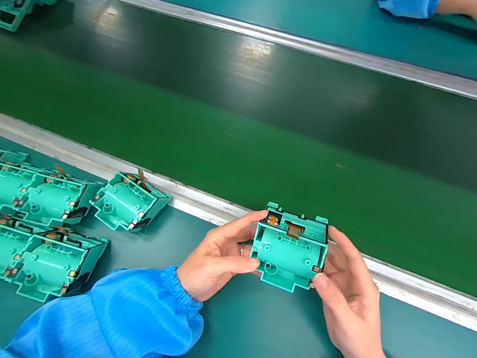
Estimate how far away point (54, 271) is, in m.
0.257
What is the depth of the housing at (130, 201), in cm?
31.0
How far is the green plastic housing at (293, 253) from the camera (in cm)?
23.6
